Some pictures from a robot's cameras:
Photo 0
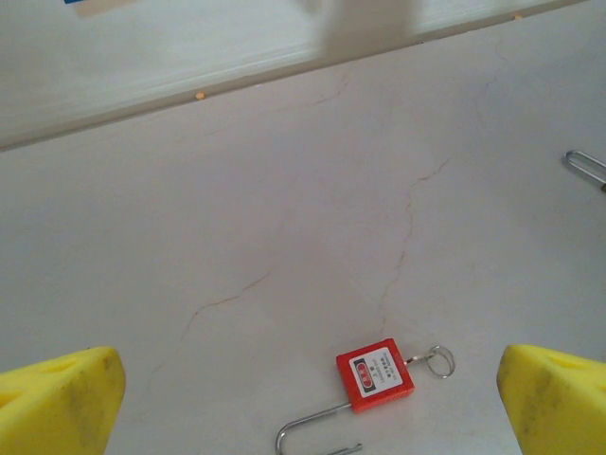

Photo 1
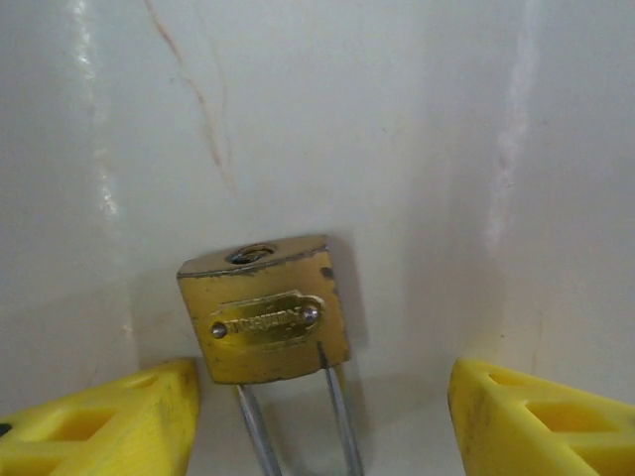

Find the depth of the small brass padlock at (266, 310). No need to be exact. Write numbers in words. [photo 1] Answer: three inches
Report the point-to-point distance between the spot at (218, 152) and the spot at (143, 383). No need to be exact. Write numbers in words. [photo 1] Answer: two inches
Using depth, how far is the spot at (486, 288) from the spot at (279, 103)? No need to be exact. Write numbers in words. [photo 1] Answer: two inches
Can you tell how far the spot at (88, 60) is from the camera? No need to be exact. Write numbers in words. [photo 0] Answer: seventeen inches
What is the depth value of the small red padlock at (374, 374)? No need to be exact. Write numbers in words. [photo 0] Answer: ten inches
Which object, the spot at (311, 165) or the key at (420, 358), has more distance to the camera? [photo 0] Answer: the spot at (311, 165)
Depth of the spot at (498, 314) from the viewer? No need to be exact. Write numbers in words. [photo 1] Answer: four inches
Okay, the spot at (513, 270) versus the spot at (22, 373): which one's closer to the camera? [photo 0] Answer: the spot at (22, 373)
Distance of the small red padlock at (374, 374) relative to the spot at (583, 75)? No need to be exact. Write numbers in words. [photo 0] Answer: nineteen inches
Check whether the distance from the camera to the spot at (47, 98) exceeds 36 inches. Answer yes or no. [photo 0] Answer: no
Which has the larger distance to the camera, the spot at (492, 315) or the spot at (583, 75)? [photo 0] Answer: the spot at (583, 75)
